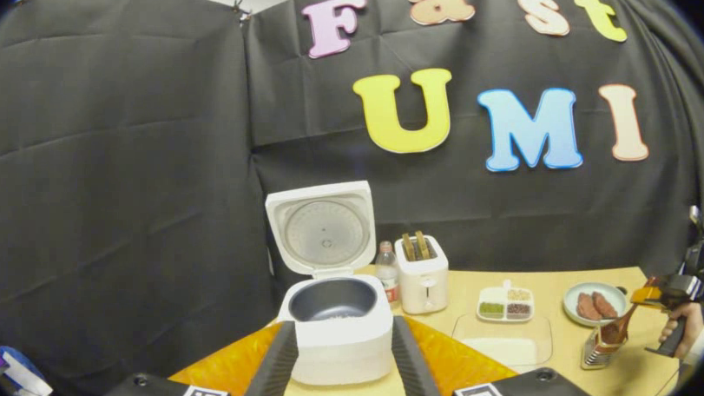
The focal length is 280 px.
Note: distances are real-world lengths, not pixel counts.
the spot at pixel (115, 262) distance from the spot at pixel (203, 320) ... 44 cm
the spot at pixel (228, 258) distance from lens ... 104 cm
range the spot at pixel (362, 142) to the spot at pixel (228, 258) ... 76 cm
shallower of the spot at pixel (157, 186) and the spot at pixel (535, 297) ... the spot at pixel (535, 297)
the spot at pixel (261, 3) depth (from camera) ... 123 cm
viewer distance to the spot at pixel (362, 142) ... 105 cm
